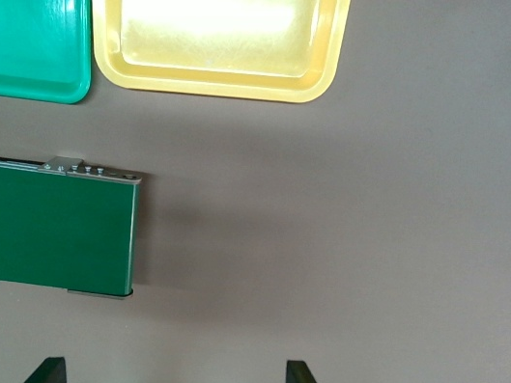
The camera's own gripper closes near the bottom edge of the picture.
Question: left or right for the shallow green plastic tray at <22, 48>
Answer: Left.

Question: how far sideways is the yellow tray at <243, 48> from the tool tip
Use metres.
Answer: Right: 0.059 m.

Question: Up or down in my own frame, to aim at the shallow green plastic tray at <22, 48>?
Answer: Up.

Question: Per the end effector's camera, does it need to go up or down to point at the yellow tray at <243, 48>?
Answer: Up.

